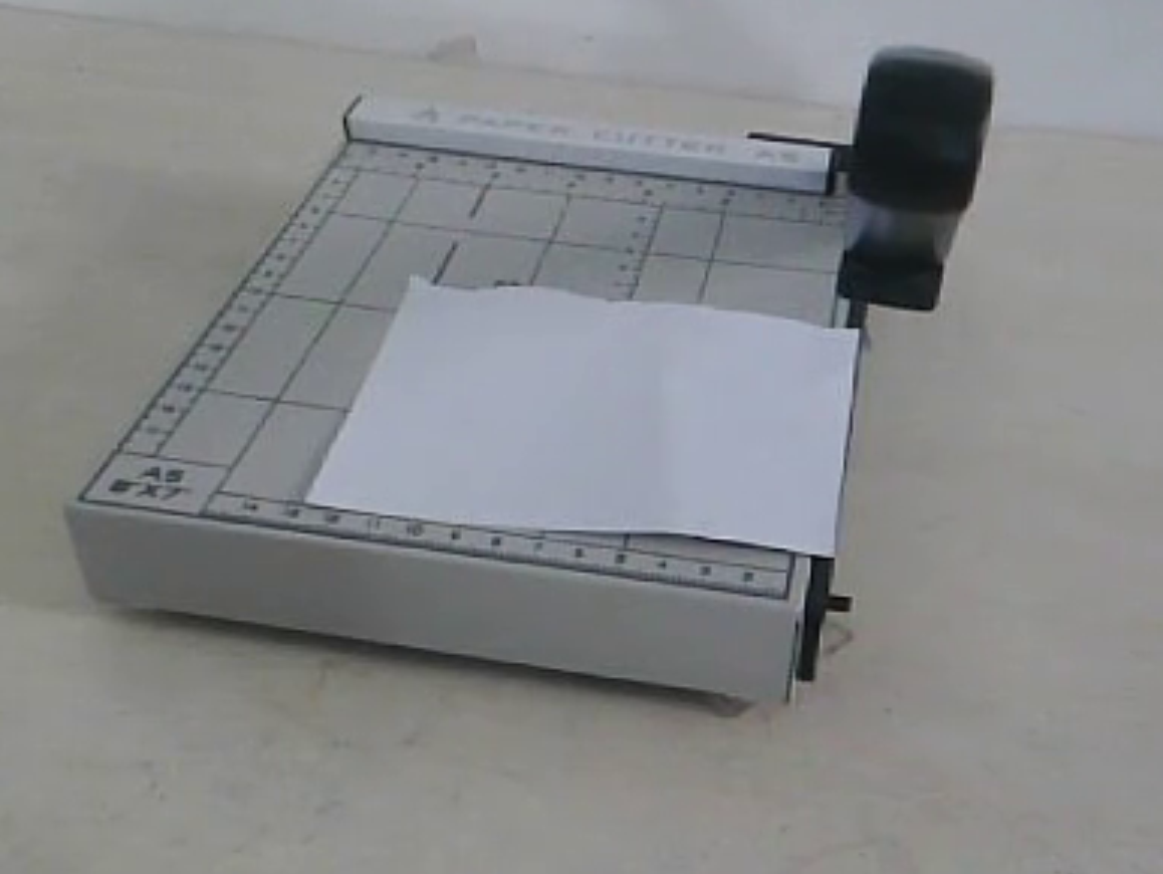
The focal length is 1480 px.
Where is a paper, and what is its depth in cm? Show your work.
Location: (519, 405)
Edges: (362, 391), (844, 445)
Size in pixels = sqrt((844 - 362)^2 + (445 - 391)^2) = 485 px
Real size ≈ 12.9 cm
Depth = focal length * real size / size in pixels = 1480 * 12.9 / 485 = 39.4 cm
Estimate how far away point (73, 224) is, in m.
0.532
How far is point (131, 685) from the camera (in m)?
0.366
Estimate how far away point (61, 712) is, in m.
0.358
